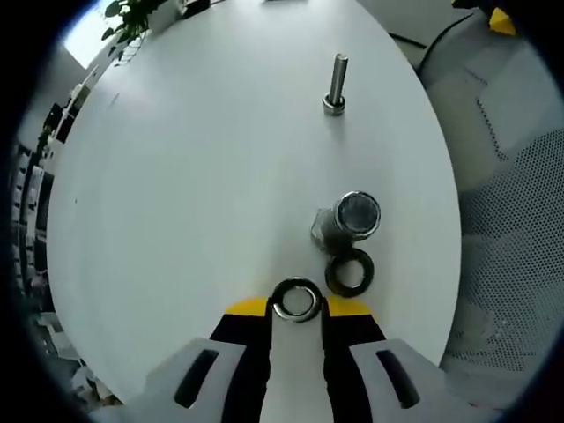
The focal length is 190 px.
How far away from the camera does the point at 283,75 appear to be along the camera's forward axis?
0.164 m

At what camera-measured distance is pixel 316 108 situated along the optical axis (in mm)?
154

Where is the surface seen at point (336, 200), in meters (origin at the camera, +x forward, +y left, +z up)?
(0.140, -0.032, 0.011)

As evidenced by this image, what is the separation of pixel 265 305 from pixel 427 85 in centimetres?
32.7

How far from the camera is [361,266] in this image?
5.16 inches

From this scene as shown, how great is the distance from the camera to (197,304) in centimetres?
13.4

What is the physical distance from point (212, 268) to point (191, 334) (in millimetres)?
76

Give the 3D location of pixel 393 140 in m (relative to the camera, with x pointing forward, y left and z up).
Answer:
(0.146, -0.092, 0.069)

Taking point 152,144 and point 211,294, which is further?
point 152,144

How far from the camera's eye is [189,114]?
0.541 feet

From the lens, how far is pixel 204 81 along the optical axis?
0.173 m

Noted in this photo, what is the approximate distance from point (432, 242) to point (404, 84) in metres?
0.188

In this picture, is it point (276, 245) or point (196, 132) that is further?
point (196, 132)

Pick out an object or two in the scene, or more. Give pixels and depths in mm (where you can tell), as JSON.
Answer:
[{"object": "threaded stud", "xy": [337, 81], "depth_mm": 110}, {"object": "black ring", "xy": [350, 272]}, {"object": "silver washer", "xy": [296, 300], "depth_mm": 131}, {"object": "white round table", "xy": [176, 194], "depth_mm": 150}, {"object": "short metal cylinder", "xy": [349, 218], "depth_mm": 70}]

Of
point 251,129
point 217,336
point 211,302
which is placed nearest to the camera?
point 217,336

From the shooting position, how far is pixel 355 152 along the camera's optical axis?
0.145 metres

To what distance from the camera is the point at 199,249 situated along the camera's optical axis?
0.462ft

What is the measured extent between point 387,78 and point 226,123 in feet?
0.630
